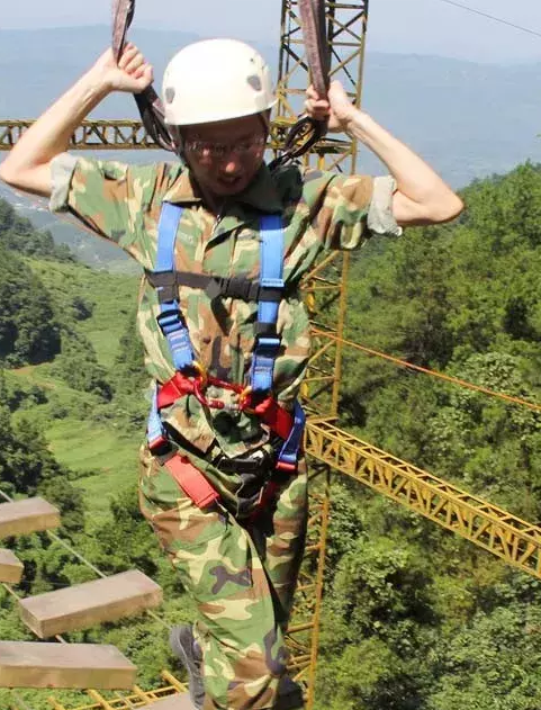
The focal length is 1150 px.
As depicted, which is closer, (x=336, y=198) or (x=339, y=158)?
(x=336, y=198)

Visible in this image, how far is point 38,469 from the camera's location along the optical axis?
32.4 metres

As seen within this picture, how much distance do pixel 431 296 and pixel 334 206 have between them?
83.2ft

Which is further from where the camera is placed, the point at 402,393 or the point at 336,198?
the point at 402,393

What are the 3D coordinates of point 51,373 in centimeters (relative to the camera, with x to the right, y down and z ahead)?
(-1129, 92, 5898)

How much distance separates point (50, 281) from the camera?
7362 cm

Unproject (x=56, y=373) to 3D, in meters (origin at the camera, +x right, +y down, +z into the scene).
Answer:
(-11.02, 0.93, 59.05)

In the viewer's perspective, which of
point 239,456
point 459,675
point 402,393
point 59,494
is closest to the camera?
point 239,456

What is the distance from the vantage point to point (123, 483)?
45123 mm

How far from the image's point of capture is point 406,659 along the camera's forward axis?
61.4 feet

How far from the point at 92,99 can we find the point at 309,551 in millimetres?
12314

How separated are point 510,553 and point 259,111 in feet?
30.8

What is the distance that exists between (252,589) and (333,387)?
11.1 meters

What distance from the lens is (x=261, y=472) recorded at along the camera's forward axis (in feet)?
9.63

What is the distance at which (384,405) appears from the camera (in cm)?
2598

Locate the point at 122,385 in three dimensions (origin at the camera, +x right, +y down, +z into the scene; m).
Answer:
(-7.61, 1.56, 58.79)

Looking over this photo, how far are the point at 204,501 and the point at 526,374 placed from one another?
66.5ft

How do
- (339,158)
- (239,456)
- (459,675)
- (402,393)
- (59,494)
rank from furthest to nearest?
(59,494) > (402,393) > (459,675) > (339,158) > (239,456)

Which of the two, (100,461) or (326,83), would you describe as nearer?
(326,83)

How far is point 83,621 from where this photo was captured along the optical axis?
15.0 feet

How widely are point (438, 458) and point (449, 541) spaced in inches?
115

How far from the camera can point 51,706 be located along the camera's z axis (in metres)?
19.3

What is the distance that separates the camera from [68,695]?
2033cm
